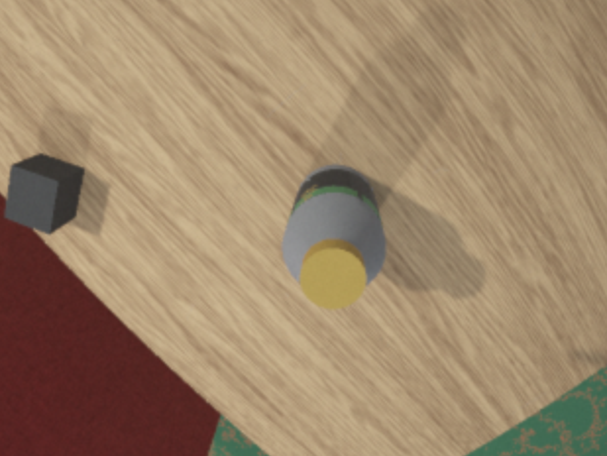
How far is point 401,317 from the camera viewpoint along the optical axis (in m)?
0.37

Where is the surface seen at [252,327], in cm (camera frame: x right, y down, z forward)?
(-3.9, 7.6, 38.1)

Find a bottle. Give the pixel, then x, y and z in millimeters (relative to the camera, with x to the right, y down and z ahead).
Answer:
[334,236], at (15, 4, 237)

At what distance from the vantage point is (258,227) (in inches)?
13.96

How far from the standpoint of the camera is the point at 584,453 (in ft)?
5.03

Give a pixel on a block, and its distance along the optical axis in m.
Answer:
(44, 193), 0.314 m

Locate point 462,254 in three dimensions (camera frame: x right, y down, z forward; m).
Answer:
(0.114, 0.018, 0.350)

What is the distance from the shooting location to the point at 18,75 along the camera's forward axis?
32.8 centimetres

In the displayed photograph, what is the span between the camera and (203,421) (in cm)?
86.3

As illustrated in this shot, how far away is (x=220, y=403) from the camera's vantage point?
40.8cm

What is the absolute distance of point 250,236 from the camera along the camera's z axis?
357 mm

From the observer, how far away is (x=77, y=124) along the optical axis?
33.9cm
